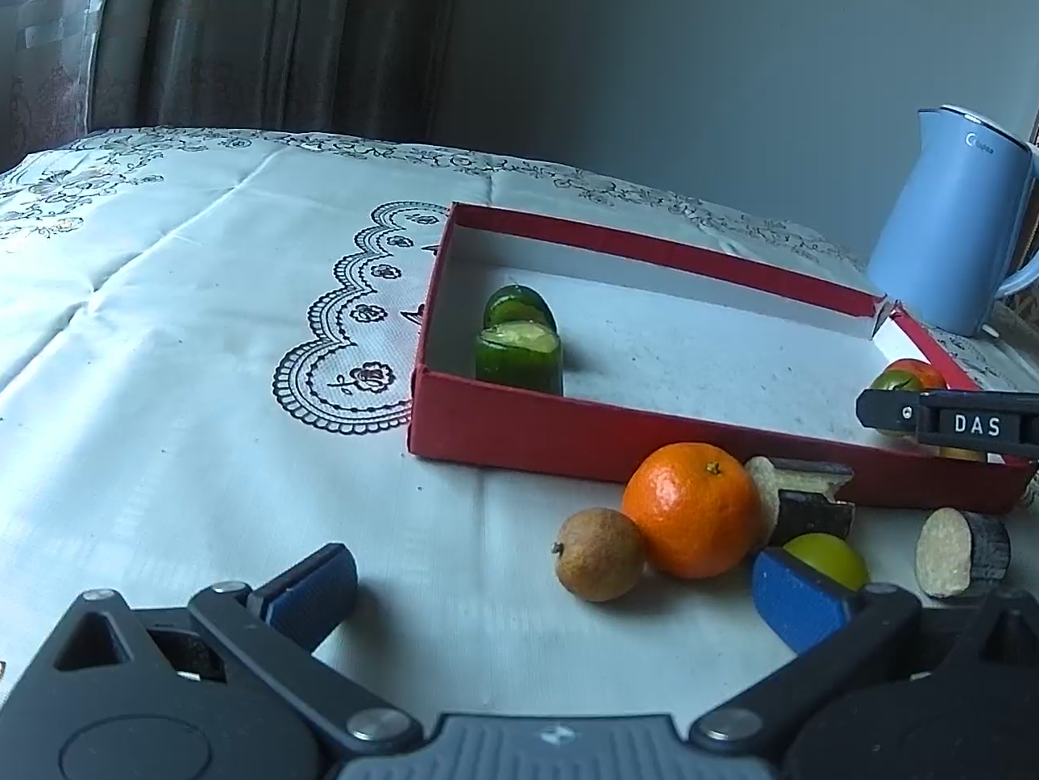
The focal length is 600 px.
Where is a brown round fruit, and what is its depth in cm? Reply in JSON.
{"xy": [600, 554], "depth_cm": 15.6}
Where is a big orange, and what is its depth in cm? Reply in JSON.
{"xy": [691, 510], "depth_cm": 16.7}
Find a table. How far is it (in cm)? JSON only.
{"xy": [171, 395], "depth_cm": 18.9}
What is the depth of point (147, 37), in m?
0.507
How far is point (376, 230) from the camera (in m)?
0.364
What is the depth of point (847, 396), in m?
0.317
